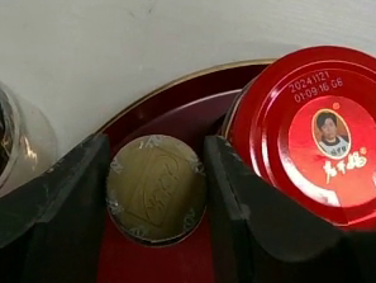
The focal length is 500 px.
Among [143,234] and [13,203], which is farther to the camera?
[143,234]

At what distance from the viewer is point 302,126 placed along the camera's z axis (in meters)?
0.16

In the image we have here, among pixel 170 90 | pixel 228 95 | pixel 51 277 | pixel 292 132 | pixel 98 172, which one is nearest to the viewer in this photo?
pixel 51 277

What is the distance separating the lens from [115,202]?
0.445 ft

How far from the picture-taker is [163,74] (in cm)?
29.6

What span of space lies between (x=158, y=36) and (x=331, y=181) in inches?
6.82

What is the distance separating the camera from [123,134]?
0.28m

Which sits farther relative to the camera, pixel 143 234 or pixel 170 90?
pixel 170 90

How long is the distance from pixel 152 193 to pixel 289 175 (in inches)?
1.78

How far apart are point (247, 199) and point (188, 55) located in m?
0.21

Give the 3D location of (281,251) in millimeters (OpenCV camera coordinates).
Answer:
(12, 14, 67)

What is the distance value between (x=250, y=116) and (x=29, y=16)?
0.19 meters

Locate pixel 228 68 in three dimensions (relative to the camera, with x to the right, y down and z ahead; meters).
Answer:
(0.022, -0.041, 0.273)

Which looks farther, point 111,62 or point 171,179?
point 111,62

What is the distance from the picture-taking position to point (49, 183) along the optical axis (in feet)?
0.34

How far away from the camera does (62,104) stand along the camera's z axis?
289 millimetres

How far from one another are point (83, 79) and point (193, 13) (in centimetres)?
7.9

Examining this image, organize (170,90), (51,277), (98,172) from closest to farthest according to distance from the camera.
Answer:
1. (51,277)
2. (98,172)
3. (170,90)

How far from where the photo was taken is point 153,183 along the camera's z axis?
0.443 ft

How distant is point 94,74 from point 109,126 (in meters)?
0.05

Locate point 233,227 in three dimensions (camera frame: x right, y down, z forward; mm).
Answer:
(8, 14, 86)

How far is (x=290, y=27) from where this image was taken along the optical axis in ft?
1.01

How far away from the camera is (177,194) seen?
0.14 metres
